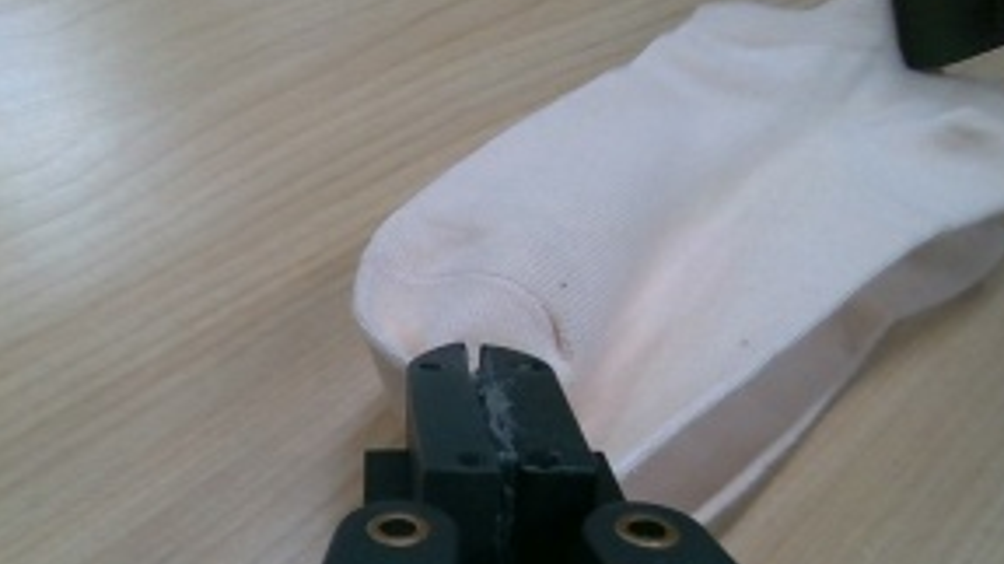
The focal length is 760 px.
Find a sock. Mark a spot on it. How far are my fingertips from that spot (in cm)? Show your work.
Where the fingertips would meet: at (463, 450), depth ≈ 11.4 cm
Sock: at (701, 229), depth ≈ 15.7 cm
Ahead = object depth - fingertip depth = 15.7 - 11.4 = 4.3 cm
Right of the fingertips ≈ 5.3 cm
Down from the fingertips ≈ -4.3 cm
Distance = sqrt(ahead^2 + right^2 + down^2) = sqrt(4.3^2 + 5.3^2 + (-4.3)^2) = 8.1 cm
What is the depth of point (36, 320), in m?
0.161
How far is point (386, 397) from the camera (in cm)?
16.0
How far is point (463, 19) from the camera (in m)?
0.244
